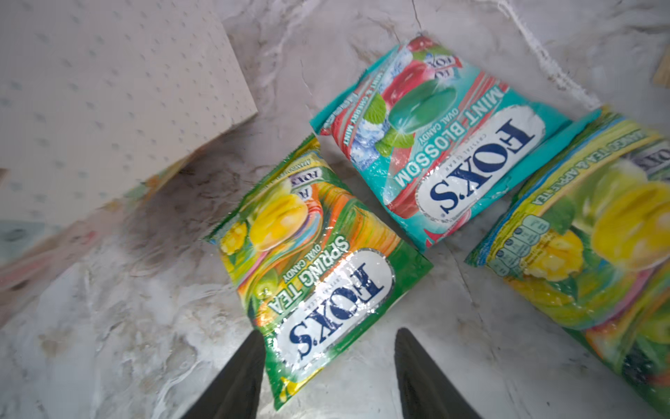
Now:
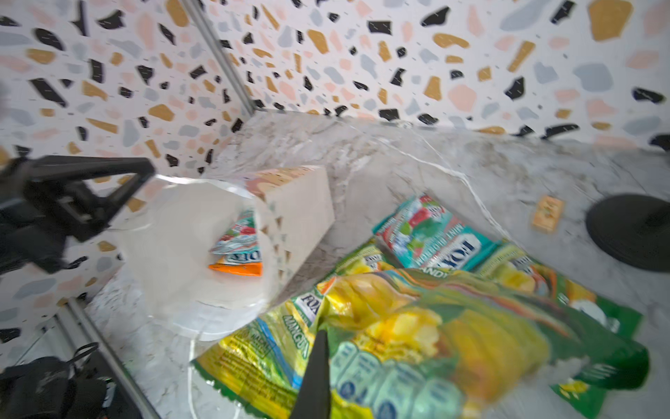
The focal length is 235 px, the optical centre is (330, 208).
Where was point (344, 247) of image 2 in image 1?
[268, 164]
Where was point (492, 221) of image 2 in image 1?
[563, 80]
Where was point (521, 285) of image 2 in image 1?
[660, 217]
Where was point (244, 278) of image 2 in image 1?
hidden
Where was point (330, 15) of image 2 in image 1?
out of view
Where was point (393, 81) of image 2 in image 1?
out of view
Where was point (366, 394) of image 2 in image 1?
moved
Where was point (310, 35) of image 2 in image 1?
out of view
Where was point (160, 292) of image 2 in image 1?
out of view
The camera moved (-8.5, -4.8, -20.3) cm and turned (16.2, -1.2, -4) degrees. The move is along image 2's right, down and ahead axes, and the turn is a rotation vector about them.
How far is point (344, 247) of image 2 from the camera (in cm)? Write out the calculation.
Same point in image 1: (268, 164)
Lens distortion: small
With the camera's turn undone = (268, 164) rotated by (-16.2, 1.2, 4) degrees = (275, 227)
Shift in x = 275 − 344 = -69 px
Pixels from centre = 275 − 330 = -55 px
Depth = (focal length × move right − pixels from centre × move ahead) / shift = (235 × (-8.5) − (-55) × (-20.3)) / (-69) = (-1997.5 − 1116.5) / (-69) = -3114 / (-69) = 45.1 cm
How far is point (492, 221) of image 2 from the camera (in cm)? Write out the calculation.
Same point in image 1: (563, 80)
Lens distortion: small, but non-square pixels can throw off triangulation
Depth ≈ 40.3 cm
